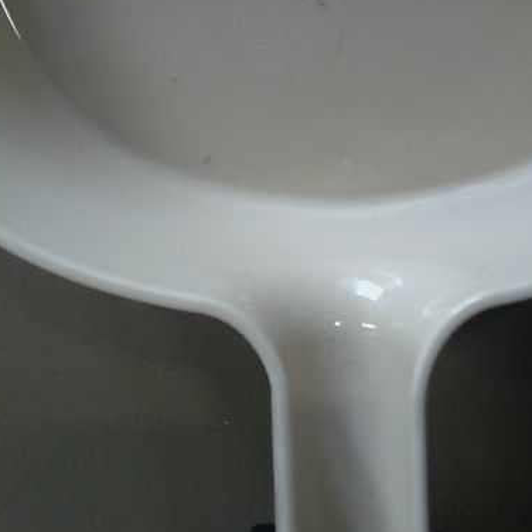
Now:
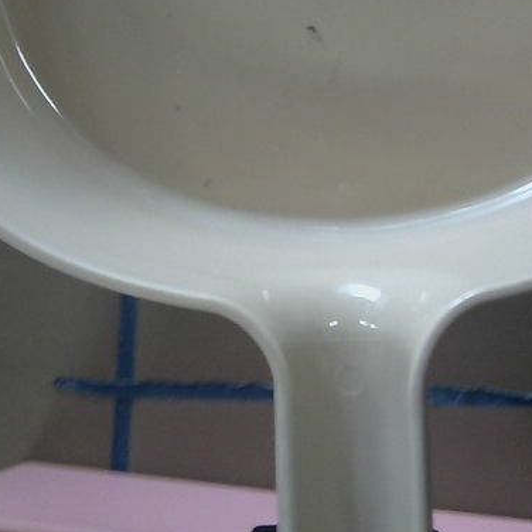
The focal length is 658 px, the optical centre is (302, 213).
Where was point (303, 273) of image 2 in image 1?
moved
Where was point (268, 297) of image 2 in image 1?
moved
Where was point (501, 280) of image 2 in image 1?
moved
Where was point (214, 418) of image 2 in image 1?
out of view
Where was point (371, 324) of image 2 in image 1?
moved
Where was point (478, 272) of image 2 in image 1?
moved
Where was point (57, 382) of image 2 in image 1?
out of view
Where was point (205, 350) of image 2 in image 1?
out of view
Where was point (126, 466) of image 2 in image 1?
out of view
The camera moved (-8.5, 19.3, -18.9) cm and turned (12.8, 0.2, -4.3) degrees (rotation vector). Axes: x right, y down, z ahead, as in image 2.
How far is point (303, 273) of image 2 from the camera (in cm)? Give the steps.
Match in image 1: it moved, so can't triangulate
Estimated depth: about 15.2 cm
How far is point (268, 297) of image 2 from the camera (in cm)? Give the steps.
Match in image 1: it moved, so can't triangulate
Estimated depth: about 14.2 cm
